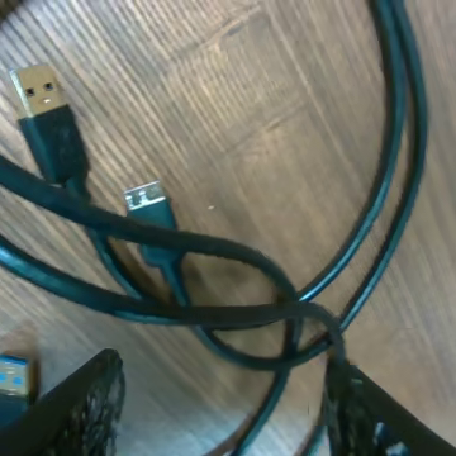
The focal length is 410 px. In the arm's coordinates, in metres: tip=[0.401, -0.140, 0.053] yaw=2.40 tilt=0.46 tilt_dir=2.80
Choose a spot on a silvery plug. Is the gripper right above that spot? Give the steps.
Silvery plug: at (148, 204)
Spot straight below the gripper: (155, 277)
Gap right in the picture ≈ -0.003 m
Gap up in the picture ≈ 0.028 m
Picture right, in the arm's axes = (cos(yaw), sin(yaw)) = (cos(2.40), sin(2.40)) = (-0.737, 0.675)
Picture up, in the arm's axes = (-sin(yaw), cos(yaw)) = (-0.675, -0.737)
Move = gap right × picture right + gap up × picture up = -0.003 × (-0.737, 0.675) + 0.028 × (-0.675, -0.737) = (-0.017, -0.023) m
Target = tip + move = (0.401, -0.140) + (-0.017, -0.023) = (0.384, -0.163) m
Distance to move = √((-0.017)² + (-0.023)²) = 0.029 m
Lined up (within 0.02 m)? 0.029 ≥ 0.02, so no
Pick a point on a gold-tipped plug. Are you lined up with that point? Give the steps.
Gold-tipped plug: at (41, 104)
Spot straight below the gripper: (155, 277)
Gap right in the picture ≈ -0.032 m
Gap up in the picture ≈ 0.060 m
Picture right, in the arm's axes = (cos(yaw), sin(yaw)) = (cos(2.40), sin(2.40)) = (-0.737, 0.675)
Picture up, in the arm's axes = (-sin(yaw), cos(yaw)) = (-0.675, -0.737)
Move = gap right × picture right + gap up × picture up = -0.032 × (-0.737, 0.675) + 0.060 × (-0.675, -0.737) = (-0.017, -0.066) m
Target = tip + move = (0.401, -0.140) + (-0.017, -0.066) = (0.384, -0.206) m
Distance to move = √((-0.017)² + (-0.066)²) = 0.068 m
Lined up (within 0.02 m)? 0.068 ≥ 0.02, so no
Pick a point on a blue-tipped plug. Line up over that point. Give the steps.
Blue-tipped plug: at (10, 383)
Spot straight below the gripper: (155, 277)
Gap right in the picture ≈ -0.052 m
Gap up in the picture ≈ -0.032 m
Picture right, in the arm's axes = (cos(yaw), sin(yaw)) = (cos(2.40), sin(2.40)) = (-0.737, 0.675)
Picture up, in the arm's axes = (-sin(yaw), cos(yaw)) = (-0.675, -0.737)
Move = gap right × picture right + gap up × picture up = -0.052 × (-0.737, 0.675) + (-0.032) × (-0.675, -0.737) = (0.060, -0.012) m
Target = tip + move = (0.401, -0.140) + (0.060, -0.012) = (0.461, -0.152) m
Distance to move = √(0.060² + (-0.012)²) = 0.061 m
Lined up to begin with (within 0.02 m)? 0.061 ≥ 0.02, so no
